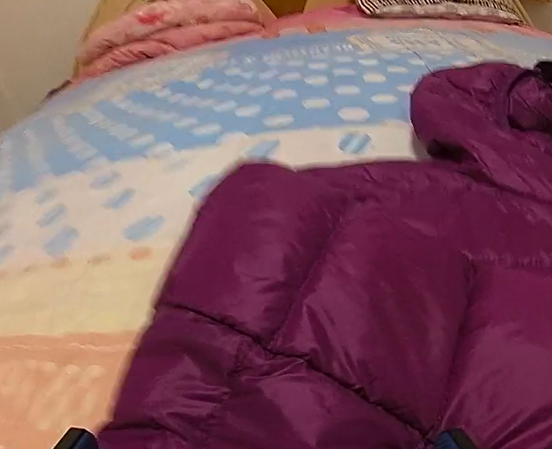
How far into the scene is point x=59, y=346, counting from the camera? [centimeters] About 17.5 cm.
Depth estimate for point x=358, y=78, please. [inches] I'd estimate 18.7 in.
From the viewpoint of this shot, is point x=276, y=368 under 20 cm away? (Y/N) Y
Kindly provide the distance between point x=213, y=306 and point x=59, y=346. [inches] They're about 4.2 in apart.
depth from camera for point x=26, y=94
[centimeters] Looks like 167.3 cm.
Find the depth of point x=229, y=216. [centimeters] That's 15.1 cm.
